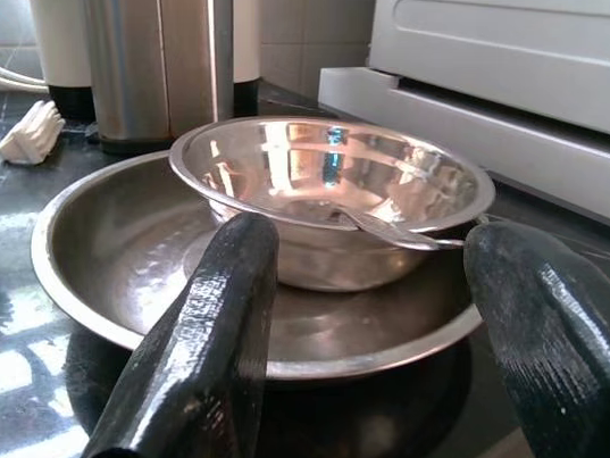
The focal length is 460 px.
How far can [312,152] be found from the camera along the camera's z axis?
0.254 meters

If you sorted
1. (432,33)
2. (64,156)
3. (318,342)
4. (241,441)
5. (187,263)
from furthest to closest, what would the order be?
(432,33)
(64,156)
(187,263)
(318,342)
(241,441)

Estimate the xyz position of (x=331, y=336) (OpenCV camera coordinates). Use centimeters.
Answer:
(1.1, 4.3, 18.0)

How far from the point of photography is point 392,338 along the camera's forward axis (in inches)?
7.17

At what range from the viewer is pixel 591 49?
1.110 feet

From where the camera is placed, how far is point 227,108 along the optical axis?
0.385 meters

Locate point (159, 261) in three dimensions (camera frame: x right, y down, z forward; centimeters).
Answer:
(-6.8, 1.6, 21.4)

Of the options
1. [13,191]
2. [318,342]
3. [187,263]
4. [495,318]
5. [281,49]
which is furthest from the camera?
[281,49]

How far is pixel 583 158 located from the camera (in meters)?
0.352

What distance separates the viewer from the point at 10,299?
0.186 m

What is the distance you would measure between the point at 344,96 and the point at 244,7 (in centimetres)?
17.9

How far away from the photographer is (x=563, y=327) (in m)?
0.065

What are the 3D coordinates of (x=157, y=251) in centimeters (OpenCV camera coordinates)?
(-7.1, 1.1, 21.9)

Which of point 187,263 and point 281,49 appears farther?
point 281,49

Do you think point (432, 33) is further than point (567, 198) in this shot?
Yes

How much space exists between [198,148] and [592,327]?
19.7 centimetres

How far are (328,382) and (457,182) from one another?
0.429 feet

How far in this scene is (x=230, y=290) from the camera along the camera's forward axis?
68 millimetres

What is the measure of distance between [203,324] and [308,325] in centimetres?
12.5

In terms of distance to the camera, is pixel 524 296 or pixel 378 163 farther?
pixel 378 163

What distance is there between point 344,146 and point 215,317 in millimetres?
203

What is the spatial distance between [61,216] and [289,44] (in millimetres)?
572

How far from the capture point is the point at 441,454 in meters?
0.143
